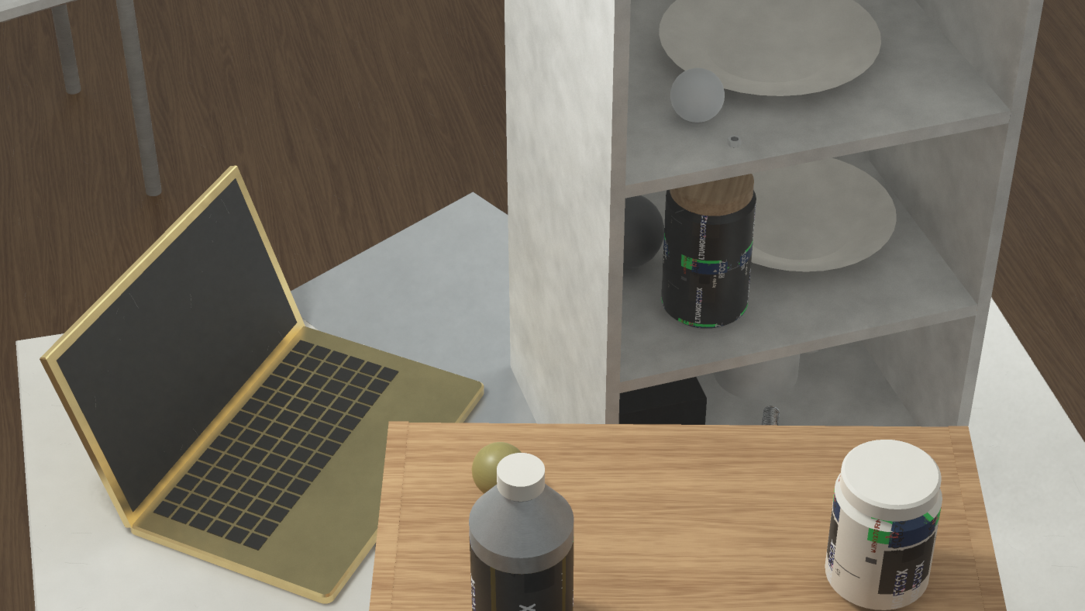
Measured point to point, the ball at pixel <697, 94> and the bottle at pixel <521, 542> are 0.5 m apart.
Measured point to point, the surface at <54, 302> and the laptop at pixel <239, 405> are 1.6 m apart.
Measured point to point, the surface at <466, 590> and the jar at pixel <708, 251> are 0.4 m apart.
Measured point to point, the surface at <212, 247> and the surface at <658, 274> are 0.4 m apart.
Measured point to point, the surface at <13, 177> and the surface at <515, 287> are 2.0 m apart.
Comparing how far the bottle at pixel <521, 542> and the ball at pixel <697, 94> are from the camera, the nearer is the bottle.
